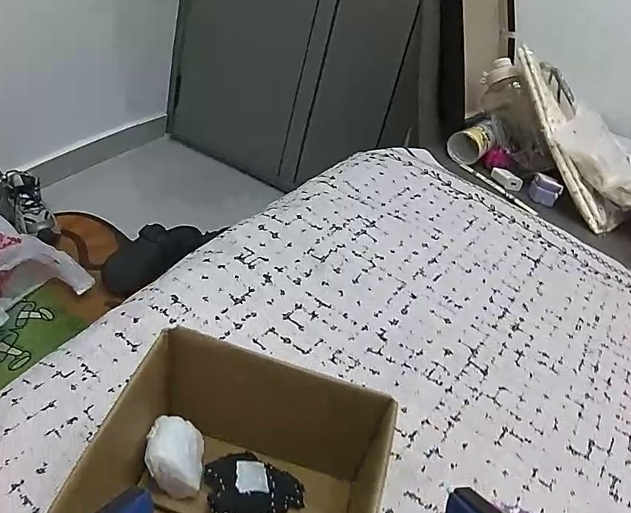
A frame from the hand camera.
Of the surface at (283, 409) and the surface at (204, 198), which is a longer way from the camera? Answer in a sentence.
In terms of distance to the camera, between the surface at (283, 409) and the surface at (204, 198) the larger belongs to the surface at (204, 198).

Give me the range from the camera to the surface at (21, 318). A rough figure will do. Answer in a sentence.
Measured from the camera, the surface at (21, 318) is 1015 mm away.

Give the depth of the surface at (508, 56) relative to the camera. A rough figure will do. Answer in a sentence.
The image puts the surface at (508, 56) at a depth of 1157 mm.

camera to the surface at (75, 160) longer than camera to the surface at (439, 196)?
Yep.

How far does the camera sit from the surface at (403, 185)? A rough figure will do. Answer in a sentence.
The camera sees the surface at (403, 185) at a depth of 769 mm.

